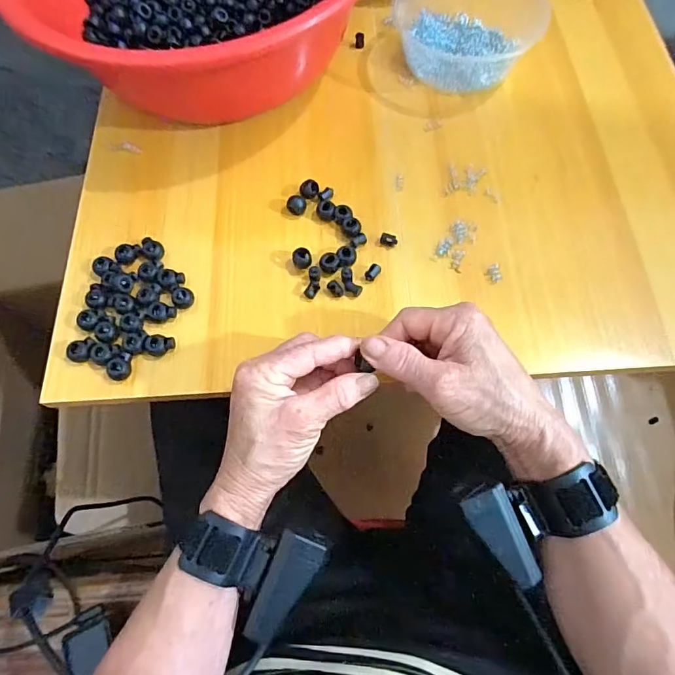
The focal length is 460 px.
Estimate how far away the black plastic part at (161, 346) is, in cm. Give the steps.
Edge pixels: (143, 345), (175, 345)
Real size ≈ 2.6 cm
Apparent size = 175 - 143 = 32 px
Depth = focal length × real size / apparent size = 460 × 2.6 / 32 = 37.4 cm
